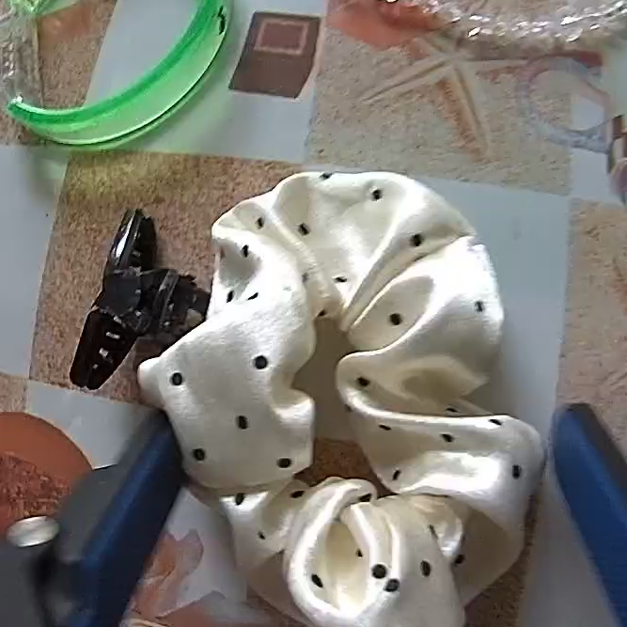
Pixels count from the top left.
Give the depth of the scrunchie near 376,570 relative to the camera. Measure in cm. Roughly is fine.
9
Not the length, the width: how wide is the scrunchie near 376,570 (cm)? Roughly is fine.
6
